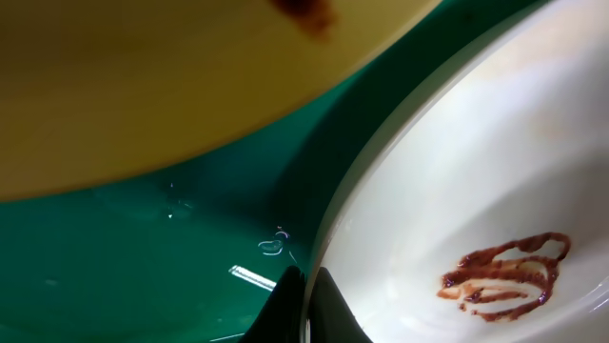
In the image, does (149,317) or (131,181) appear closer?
(131,181)

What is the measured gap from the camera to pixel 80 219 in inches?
3.29

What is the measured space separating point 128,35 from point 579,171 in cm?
14.1

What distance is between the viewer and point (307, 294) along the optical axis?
8.5 centimetres

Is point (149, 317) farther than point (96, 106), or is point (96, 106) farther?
point (149, 317)

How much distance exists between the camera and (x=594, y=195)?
114 millimetres

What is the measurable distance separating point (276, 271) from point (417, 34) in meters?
0.087

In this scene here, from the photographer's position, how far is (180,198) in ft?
0.284

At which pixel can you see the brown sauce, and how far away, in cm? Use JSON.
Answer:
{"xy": [503, 276], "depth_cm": 12.7}

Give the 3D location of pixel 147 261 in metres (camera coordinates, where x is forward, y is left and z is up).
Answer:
(0.097, 0.050, -0.028)

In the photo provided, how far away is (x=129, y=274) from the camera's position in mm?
98

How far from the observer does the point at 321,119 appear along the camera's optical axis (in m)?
0.079

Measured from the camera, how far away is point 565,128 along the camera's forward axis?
0.313 feet

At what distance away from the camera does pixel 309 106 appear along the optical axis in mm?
77

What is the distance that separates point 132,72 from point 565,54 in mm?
106

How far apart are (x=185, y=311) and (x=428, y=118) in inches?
4.20

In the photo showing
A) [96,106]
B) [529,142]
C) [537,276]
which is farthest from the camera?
[537,276]

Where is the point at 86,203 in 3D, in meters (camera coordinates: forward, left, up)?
(0.081, 0.058, -0.008)
